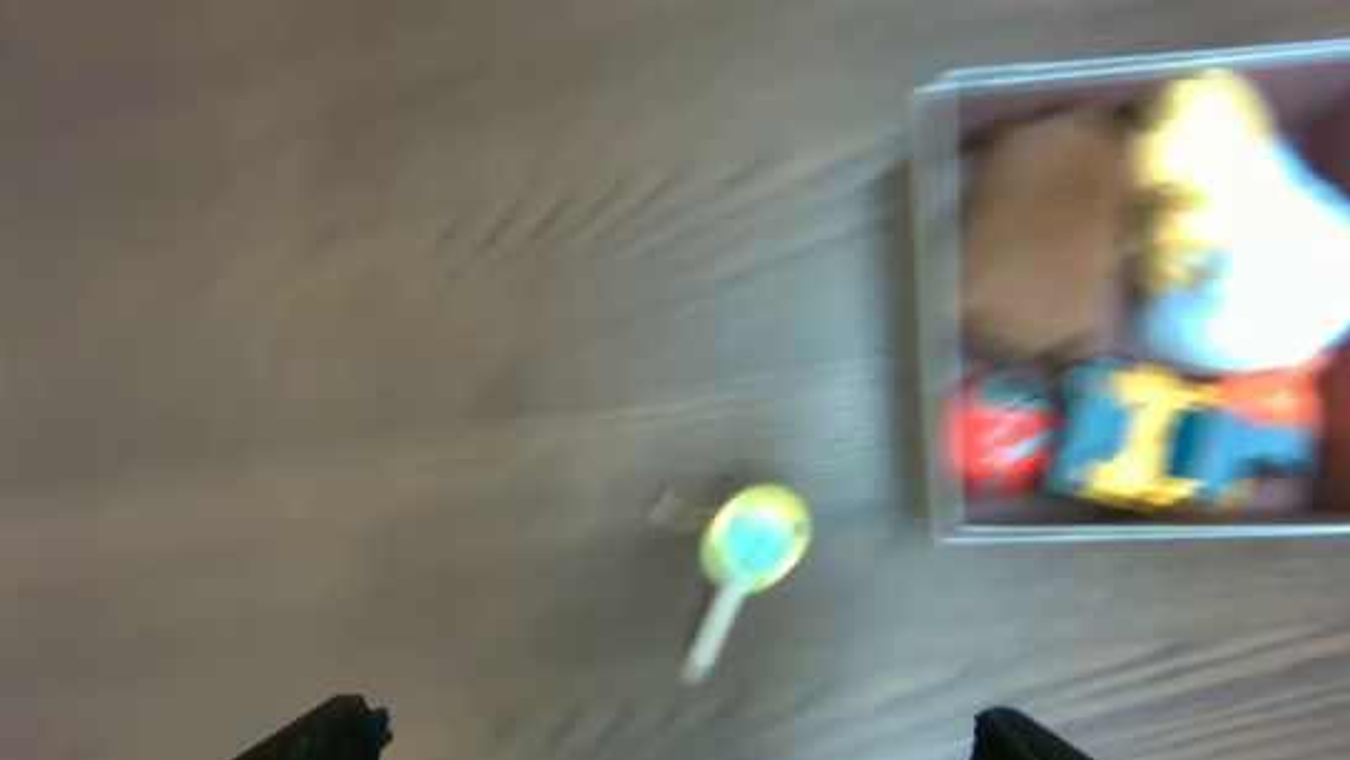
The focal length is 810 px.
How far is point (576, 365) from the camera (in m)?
0.444
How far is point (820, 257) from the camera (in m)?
0.428
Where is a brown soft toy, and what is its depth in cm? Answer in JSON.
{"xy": [1049, 183], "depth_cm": 33.4}
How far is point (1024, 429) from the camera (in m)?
0.349
